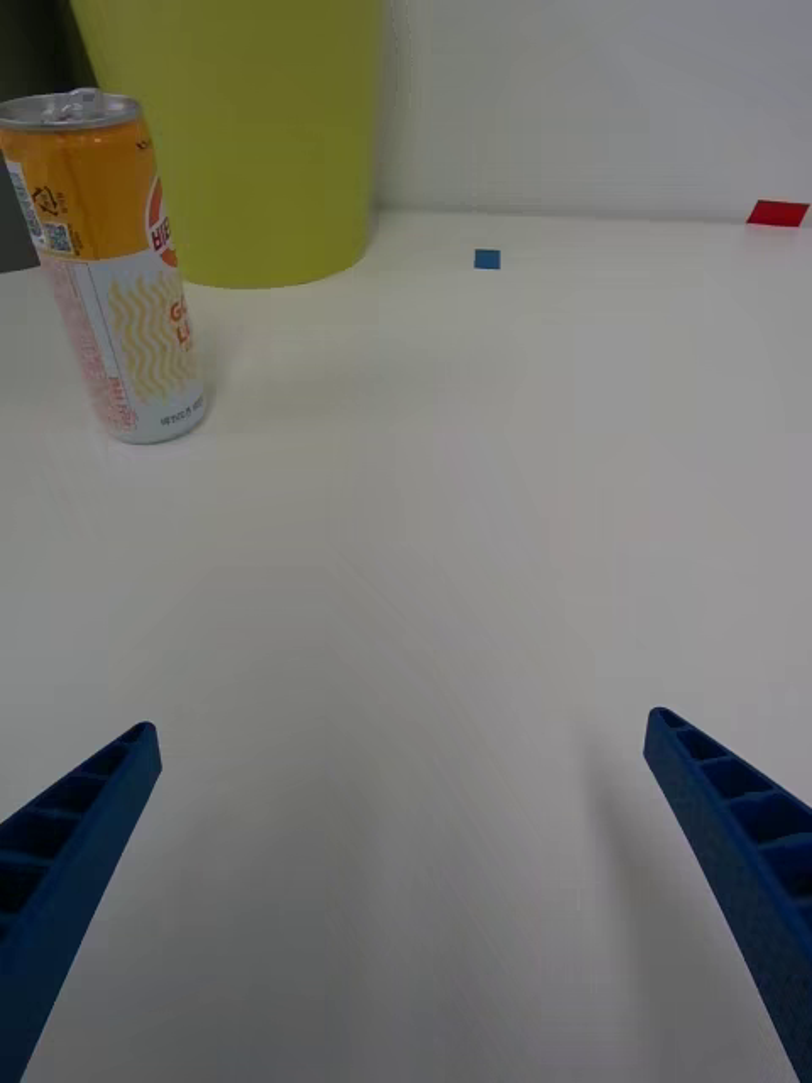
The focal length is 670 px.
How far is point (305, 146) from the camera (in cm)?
39.6
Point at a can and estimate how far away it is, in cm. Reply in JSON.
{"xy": [124, 273], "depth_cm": 25.8}
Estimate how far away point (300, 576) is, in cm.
25.5
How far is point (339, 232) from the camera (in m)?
0.451
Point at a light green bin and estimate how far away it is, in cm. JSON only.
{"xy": [254, 127], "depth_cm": 37.9}
